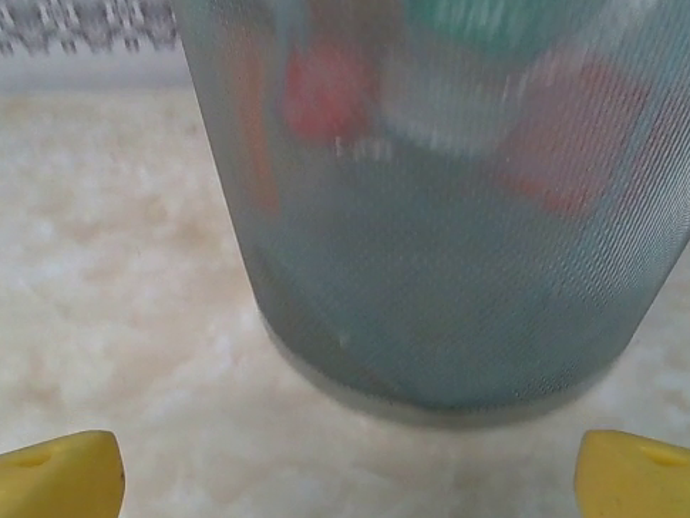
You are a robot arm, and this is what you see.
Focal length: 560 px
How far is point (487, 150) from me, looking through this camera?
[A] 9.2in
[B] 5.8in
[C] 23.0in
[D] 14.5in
B

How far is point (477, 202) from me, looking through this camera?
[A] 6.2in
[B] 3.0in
A

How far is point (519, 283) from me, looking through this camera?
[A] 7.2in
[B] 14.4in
A

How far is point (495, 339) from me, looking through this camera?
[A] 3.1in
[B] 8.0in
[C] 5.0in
B

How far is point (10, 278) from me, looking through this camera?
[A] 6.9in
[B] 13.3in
B

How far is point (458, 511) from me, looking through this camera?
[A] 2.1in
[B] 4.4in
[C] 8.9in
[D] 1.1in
C

